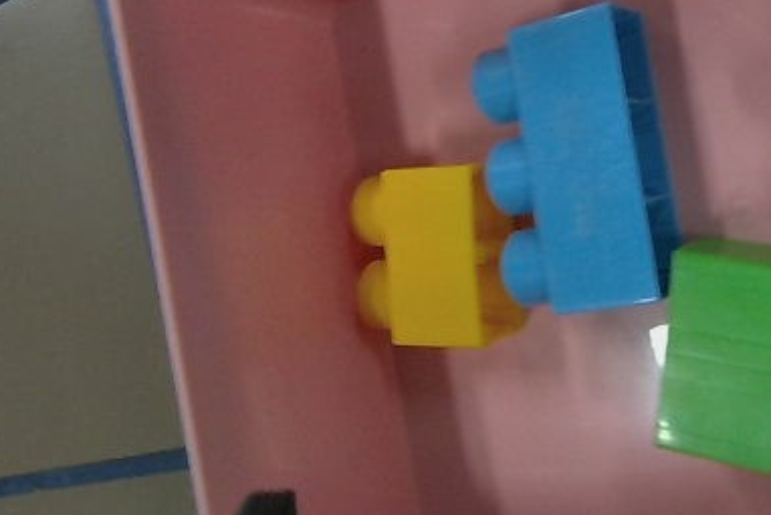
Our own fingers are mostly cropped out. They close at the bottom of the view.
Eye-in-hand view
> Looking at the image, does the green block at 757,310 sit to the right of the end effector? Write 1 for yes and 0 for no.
1
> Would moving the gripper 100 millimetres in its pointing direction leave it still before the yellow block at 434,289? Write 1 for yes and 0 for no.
1
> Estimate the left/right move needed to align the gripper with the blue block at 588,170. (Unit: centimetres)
right 1.3
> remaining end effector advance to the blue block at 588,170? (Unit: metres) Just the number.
0.143
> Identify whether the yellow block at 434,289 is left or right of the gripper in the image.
left
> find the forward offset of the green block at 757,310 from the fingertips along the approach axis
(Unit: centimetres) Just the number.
11.9
